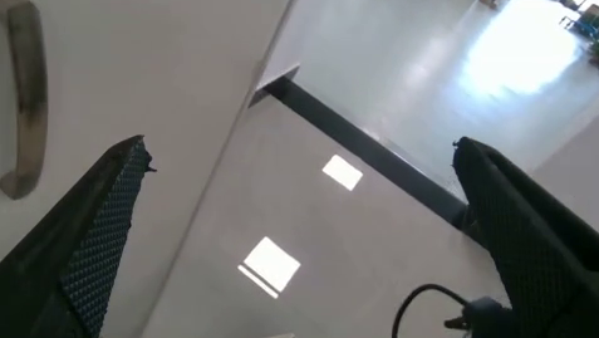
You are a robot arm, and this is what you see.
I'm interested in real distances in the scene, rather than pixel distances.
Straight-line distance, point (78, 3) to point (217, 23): 13.9 centimeters.
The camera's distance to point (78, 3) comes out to 20.4 centimeters.
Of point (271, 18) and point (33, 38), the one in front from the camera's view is point (33, 38).
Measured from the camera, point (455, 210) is 167.1 centimeters away.
